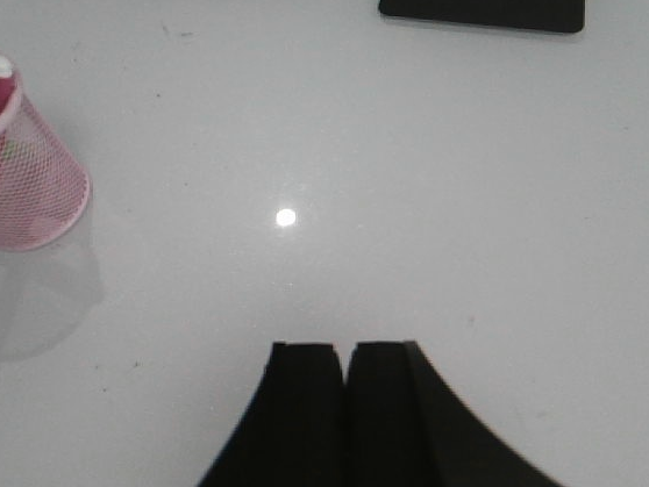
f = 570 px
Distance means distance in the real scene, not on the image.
From the point at (525, 395) to the point at (628, 51) it is 28.4 cm.
Looking at the point at (161, 243) and the point at (198, 446), what sits nearer the lens is the point at (198, 446).
Given the point at (628, 51) and the point at (623, 356), the farther one from the lens is the point at (628, 51).
Relative to the camera, the point at (334, 166) sits at a depth of 40.2 cm.
